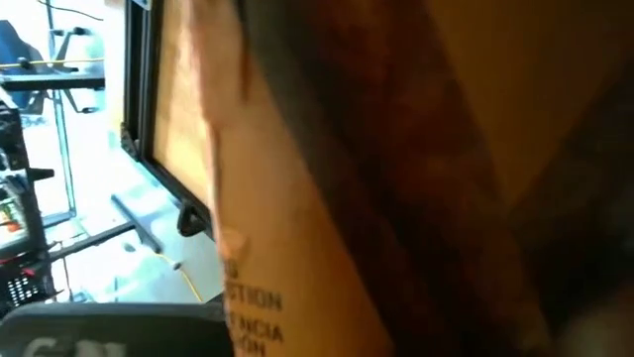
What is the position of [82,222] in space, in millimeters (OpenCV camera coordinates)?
(-2769, 474, 3704)

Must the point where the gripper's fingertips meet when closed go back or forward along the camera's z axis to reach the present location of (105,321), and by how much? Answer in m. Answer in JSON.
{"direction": "back", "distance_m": 0.074}

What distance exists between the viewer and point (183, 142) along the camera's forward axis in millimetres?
579

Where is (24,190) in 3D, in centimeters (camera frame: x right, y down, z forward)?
(-159.9, 4.8, 171.5)

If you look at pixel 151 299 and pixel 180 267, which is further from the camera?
pixel 151 299

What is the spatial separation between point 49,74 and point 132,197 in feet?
4.20

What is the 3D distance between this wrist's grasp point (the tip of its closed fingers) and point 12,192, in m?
2.35

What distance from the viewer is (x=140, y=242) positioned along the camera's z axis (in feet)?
9.90

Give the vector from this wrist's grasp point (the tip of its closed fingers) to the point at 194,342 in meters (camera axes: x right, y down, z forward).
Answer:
(-0.024, -0.001, -0.073)

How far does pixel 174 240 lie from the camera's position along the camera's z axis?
2.63m

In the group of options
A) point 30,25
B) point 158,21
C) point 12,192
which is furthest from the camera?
point 30,25

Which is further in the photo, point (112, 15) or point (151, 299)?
point (151, 299)

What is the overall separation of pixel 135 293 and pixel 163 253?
1052 millimetres

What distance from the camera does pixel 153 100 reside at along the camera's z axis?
599mm

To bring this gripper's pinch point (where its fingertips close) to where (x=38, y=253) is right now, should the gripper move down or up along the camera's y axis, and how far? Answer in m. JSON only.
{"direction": "down", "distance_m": 0.407}

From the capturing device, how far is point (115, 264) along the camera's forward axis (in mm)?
3517

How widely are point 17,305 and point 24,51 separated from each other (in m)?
1.59

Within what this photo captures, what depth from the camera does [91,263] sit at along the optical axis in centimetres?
376.5

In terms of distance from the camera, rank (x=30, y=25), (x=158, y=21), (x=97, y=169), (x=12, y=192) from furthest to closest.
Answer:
(x=97, y=169) → (x=30, y=25) → (x=12, y=192) → (x=158, y=21)

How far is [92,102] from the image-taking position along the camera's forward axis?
8.774 feet

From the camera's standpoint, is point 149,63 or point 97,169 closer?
point 149,63

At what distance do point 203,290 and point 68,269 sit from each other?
7.904ft

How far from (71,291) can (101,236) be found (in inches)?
83.17

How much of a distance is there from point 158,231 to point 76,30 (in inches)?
66.27

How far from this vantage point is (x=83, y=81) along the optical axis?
197.1 centimetres

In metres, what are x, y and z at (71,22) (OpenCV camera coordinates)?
(-1.901, -1.223, 2.430)

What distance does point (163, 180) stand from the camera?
0.62 meters
